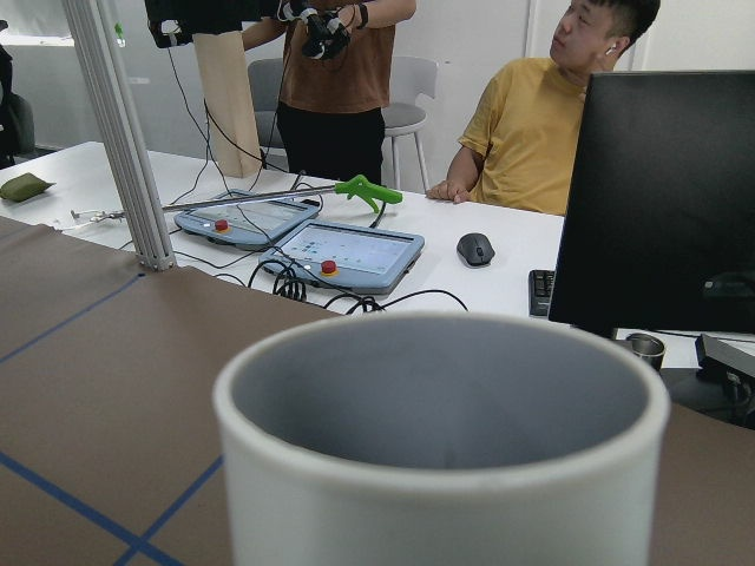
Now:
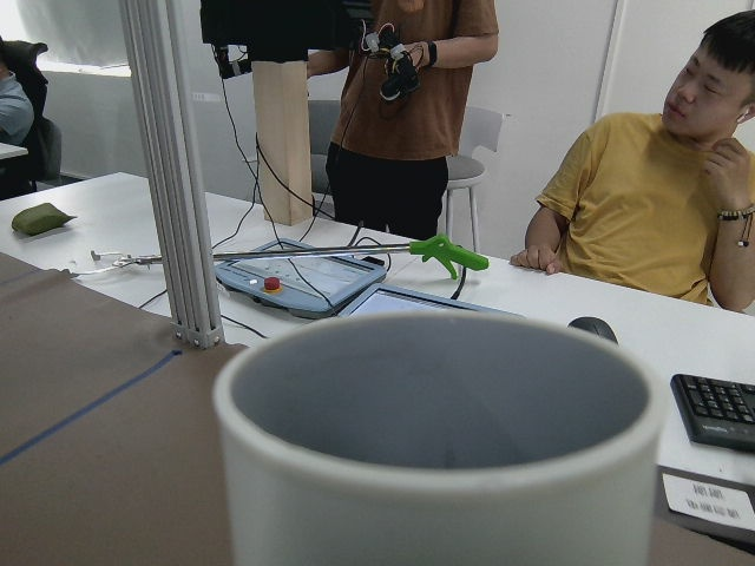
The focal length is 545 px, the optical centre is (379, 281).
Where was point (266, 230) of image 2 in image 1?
[219, 183]
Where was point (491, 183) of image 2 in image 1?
[436, 127]
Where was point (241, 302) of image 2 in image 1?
[198, 242]
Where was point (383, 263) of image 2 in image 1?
[319, 204]
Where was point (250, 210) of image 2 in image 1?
[205, 167]
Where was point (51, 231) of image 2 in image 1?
[34, 197]
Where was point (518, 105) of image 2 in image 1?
[455, 52]
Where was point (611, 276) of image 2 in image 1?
[513, 202]
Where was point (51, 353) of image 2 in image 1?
[47, 282]
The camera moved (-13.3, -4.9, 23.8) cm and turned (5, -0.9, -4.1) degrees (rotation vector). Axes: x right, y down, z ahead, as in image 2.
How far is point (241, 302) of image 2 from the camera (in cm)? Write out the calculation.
In image 1: (198, 242)
Lens distortion: small
Corrected for the turn = (198, 242) rotated by (-5, 0.9, 4.1) degrees = (210, 277)
Disparity in x = 210 − 241 = -31 px
Pixels from centre = 210 − 379 = -169 px
Depth = (focal length × move right − pixels from centre × move ahead) ÷ disparity = (545 × (-13.3) − (-169) × 23.8) ÷ (-31) = (-7248.5 − (-4022.2)) ÷ (-31) = -3226.3 ÷ (-31) = 104.1 cm
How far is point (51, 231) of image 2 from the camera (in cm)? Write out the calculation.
In image 1: (34, 197)
Lens distortion: small
Corrected for the turn = (34, 197) rotated by (-5, 0.9, 4.1) degrees = (55, 222)
Disparity in y = 222 − 231 = -9 px, too small to triangulate
Depth by eye ≈ 136.0 cm
